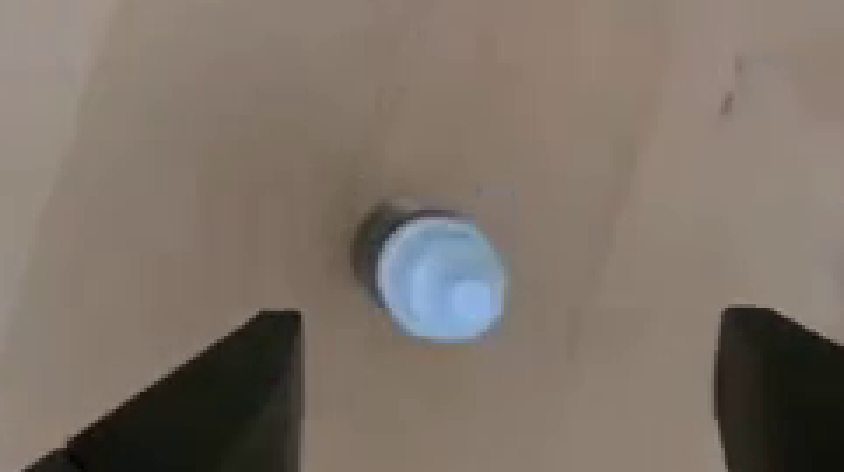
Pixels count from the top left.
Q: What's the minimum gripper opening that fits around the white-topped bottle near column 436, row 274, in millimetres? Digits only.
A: 25
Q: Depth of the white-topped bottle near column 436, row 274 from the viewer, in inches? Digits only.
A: 7.2
